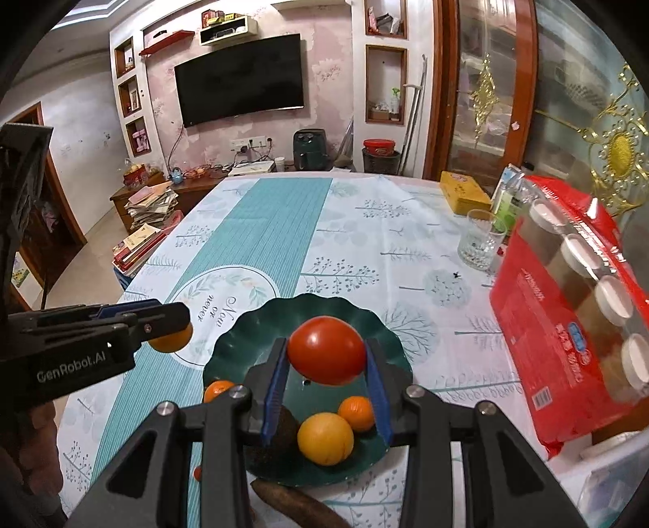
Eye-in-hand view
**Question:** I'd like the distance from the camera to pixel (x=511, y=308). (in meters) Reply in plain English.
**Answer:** Pixel (x=511, y=308) lies at roughly 0.276 meters from the camera.

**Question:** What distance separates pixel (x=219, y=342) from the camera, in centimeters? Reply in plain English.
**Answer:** Pixel (x=219, y=342) is at a depth of 29.0 centimeters.

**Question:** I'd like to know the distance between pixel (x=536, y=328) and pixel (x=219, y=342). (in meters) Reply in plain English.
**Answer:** distance from pixel (x=536, y=328) to pixel (x=219, y=342) is roughly 0.400 meters

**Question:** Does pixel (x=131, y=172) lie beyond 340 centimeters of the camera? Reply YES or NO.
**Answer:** NO

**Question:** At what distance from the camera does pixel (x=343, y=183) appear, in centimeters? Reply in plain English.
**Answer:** The z-distance from the camera to pixel (x=343, y=183) is 65.6 centimeters.

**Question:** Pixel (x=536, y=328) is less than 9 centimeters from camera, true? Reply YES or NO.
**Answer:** NO

